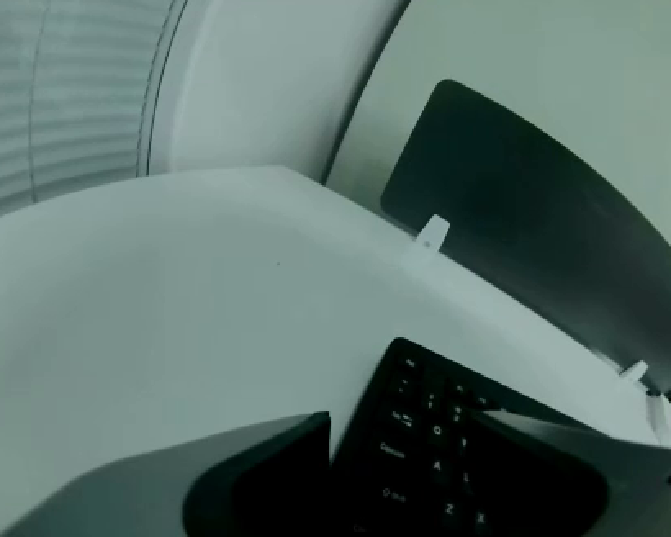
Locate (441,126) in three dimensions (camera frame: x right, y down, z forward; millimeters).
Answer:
(151, -223, 333)

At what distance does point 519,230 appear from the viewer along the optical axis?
1.059 ft

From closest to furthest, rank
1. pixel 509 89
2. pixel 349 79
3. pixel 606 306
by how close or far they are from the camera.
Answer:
1. pixel 606 306
2. pixel 509 89
3. pixel 349 79

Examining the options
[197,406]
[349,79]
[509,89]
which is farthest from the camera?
[349,79]

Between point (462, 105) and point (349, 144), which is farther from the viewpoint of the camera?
point (349, 144)

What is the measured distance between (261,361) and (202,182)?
29.9 centimetres

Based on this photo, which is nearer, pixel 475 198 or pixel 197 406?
pixel 197 406

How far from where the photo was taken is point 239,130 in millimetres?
402

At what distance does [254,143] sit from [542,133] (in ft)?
1.568

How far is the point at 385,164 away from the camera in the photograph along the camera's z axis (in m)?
0.568

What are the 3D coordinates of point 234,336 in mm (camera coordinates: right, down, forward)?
(-69, 45, 165)

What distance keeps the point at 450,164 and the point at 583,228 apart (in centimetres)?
23.9

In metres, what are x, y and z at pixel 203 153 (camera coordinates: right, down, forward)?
(-0.212, -0.181, 0.373)

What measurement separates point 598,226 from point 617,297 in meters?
0.144

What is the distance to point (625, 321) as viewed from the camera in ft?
0.818

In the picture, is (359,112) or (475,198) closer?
(475,198)

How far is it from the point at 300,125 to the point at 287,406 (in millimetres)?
536

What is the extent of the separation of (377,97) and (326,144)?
6.82 inches

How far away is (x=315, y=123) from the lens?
0.540 meters

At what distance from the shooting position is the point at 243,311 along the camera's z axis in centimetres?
18.6

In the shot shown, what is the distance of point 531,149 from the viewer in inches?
10.83

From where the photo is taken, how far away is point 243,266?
0.229 meters

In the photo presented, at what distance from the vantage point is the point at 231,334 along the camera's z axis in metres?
0.166
